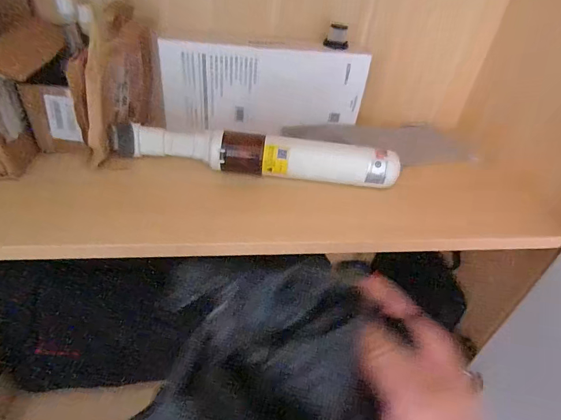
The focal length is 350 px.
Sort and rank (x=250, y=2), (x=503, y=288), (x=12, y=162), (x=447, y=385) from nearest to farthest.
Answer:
(x=447, y=385) < (x=12, y=162) < (x=250, y=2) < (x=503, y=288)

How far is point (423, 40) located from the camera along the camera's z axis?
0.566 metres

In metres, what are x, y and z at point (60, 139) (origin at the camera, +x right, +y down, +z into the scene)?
(-0.285, -0.092, 0.448)

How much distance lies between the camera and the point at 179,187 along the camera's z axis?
1.667 ft

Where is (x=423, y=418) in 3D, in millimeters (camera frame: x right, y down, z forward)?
(61, 89, 147)

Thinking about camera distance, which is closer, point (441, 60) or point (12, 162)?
point (12, 162)

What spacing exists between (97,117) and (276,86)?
0.789ft

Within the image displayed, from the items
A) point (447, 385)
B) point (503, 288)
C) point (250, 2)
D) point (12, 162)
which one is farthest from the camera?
point (503, 288)

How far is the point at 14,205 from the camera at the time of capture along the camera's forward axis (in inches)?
16.64

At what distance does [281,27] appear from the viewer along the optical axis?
1.682ft

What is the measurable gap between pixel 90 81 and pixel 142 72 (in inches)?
5.48

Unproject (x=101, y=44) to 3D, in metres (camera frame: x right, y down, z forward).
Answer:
(-0.190, -0.175, 0.366)

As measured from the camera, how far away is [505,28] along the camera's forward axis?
0.553m

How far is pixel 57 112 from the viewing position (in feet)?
1.404

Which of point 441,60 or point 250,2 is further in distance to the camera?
point 441,60

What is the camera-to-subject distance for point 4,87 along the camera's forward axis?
0.376m

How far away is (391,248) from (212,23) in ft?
1.315

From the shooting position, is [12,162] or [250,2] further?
[250,2]

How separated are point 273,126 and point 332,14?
185 millimetres

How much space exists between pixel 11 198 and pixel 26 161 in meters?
0.049

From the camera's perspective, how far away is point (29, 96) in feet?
1.320

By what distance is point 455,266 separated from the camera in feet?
2.059

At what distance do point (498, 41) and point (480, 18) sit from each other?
0.049m
